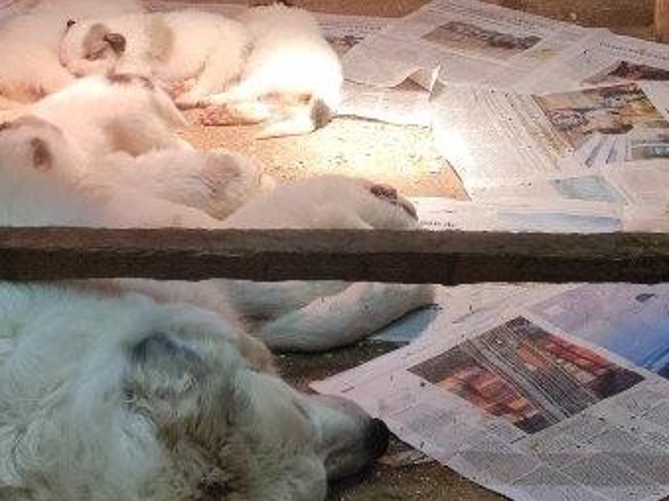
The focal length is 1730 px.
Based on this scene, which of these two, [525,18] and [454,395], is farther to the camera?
[525,18]

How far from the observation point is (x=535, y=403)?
3.08 metres

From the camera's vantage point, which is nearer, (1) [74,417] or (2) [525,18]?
(1) [74,417]

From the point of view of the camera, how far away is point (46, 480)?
2.48 m

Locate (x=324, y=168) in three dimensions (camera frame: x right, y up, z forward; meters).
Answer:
(-0.02, 0.19, 3.96)

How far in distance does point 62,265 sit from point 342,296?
708mm

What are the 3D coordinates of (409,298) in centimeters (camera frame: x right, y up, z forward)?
(14, -9, 334)

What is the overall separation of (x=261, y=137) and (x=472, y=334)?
102cm

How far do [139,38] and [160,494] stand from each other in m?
1.90

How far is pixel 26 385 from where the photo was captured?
2585mm

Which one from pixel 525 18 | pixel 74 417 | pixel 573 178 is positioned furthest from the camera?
pixel 525 18

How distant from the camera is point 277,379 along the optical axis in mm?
2674

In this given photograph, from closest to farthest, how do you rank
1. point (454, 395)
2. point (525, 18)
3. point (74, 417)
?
point (74, 417)
point (454, 395)
point (525, 18)

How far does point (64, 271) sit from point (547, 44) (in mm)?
2117

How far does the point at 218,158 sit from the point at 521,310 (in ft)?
2.30

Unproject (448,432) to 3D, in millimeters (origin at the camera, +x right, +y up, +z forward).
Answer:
(198, -316, 3012)

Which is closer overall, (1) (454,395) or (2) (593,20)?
(1) (454,395)

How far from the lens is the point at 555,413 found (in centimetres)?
305

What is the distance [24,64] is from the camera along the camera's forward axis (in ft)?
13.2

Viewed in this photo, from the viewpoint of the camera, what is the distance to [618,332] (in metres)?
3.28

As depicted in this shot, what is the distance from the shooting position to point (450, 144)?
4016 mm

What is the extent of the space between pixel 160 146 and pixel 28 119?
40cm

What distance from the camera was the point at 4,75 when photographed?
403cm
